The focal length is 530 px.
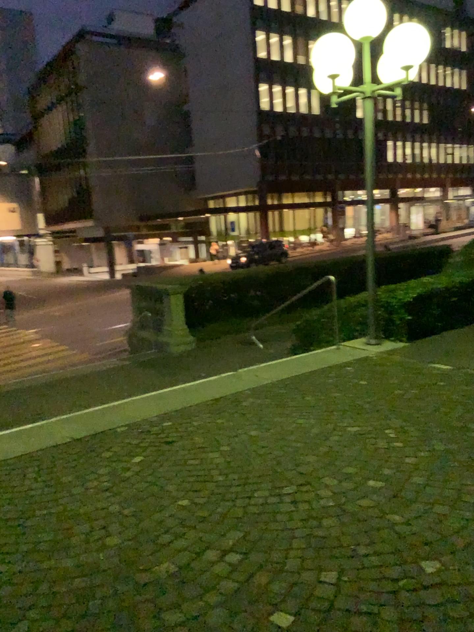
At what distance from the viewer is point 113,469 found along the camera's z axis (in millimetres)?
3738

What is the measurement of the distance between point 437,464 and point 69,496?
2.40 meters

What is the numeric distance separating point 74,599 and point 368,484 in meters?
1.79

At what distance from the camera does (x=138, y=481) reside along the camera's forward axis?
3514mm

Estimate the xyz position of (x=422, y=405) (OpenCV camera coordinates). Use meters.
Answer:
(1.62, 0.83, 4.57)

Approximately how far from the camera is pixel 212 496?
127 inches

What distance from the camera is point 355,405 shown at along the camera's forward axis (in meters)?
4.73

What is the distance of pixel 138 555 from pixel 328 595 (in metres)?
0.97

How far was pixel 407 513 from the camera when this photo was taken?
114 inches

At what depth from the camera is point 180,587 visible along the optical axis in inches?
94.5

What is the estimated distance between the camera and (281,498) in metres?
3.15

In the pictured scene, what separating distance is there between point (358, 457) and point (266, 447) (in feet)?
2.23

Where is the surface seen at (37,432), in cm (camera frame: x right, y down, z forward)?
(-173, 107, 459)

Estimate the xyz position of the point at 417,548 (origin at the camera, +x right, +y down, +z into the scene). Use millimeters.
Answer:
(889, 1172, 2582)

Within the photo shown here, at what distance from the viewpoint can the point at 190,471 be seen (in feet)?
11.8

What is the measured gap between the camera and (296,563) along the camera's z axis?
2537mm
